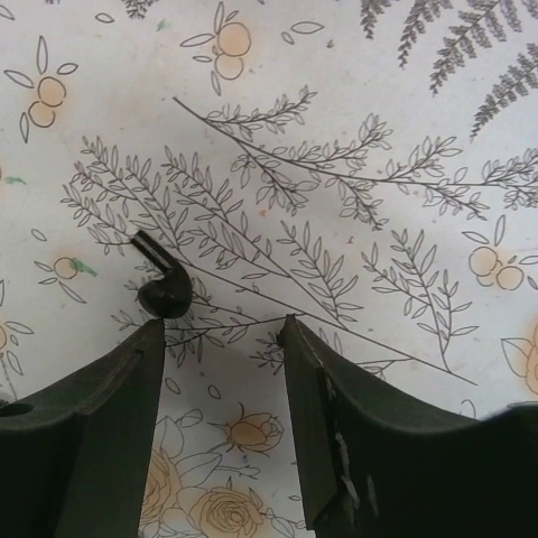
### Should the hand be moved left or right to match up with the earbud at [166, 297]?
left

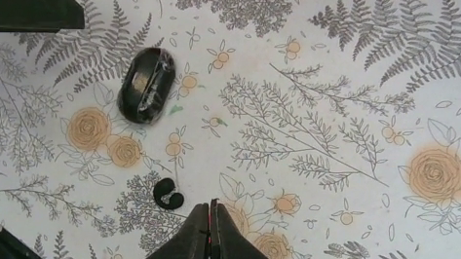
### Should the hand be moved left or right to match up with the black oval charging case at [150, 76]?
left

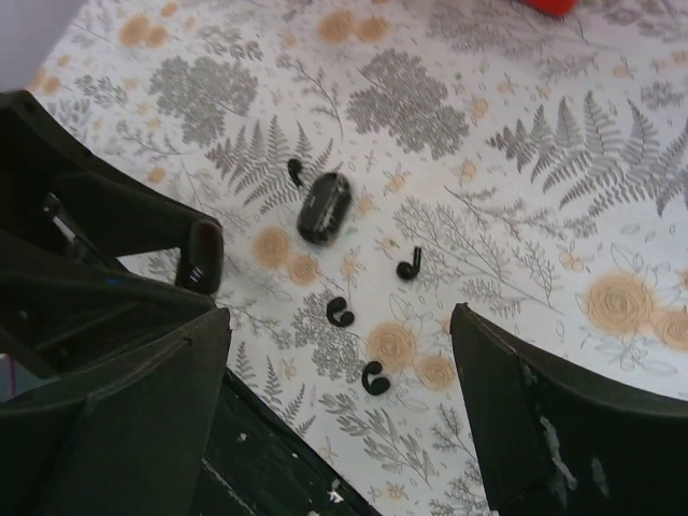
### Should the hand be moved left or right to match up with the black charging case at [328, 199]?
left

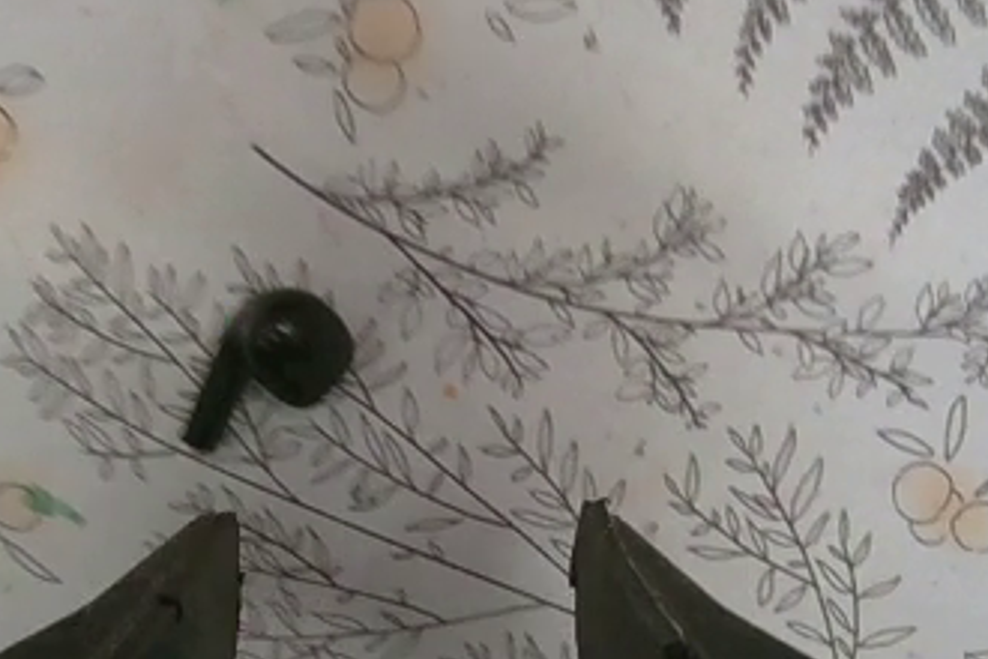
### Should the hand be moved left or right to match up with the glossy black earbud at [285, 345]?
left

